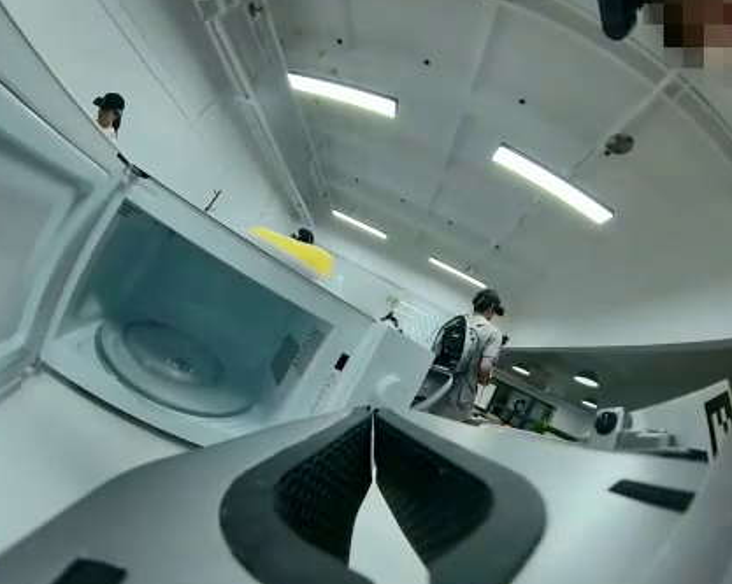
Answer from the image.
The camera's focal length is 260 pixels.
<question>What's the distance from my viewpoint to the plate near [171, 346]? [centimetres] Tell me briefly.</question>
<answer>Relative to the camera, the plate near [171, 346] sits at a depth of 37.4 cm.</answer>
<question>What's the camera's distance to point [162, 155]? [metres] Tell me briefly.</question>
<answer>Point [162, 155] has a depth from the camera of 2.309 m.</answer>
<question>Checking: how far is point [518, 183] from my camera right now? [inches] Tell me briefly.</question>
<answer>The z-distance from the camera to point [518, 183] is 113.9 in.</answer>
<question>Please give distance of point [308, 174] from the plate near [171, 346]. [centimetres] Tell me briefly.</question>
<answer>Straight-line distance, point [308, 174] to the plate near [171, 346]: 485.7 cm.</answer>
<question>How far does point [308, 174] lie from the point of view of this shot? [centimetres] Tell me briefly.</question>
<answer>Point [308, 174] appears at a camera distance of 459.4 cm.</answer>
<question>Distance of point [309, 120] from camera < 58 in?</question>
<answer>No</answer>
